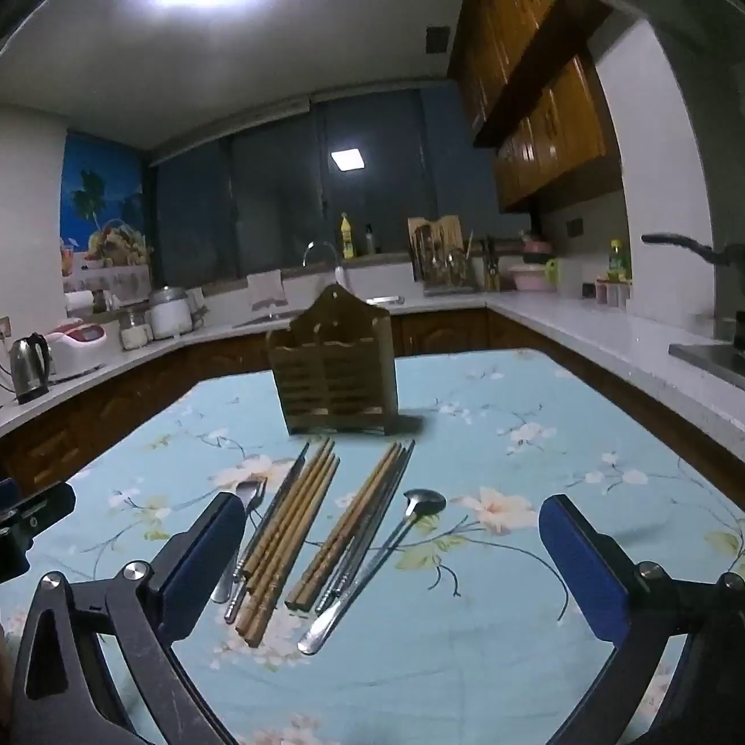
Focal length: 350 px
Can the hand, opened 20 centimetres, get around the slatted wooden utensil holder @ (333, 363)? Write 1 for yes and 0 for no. 1
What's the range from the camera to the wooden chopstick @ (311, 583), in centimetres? about 20.3 centimetres
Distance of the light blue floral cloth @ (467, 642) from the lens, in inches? about 6.0 inches
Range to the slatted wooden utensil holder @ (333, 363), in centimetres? about 40.6 centimetres
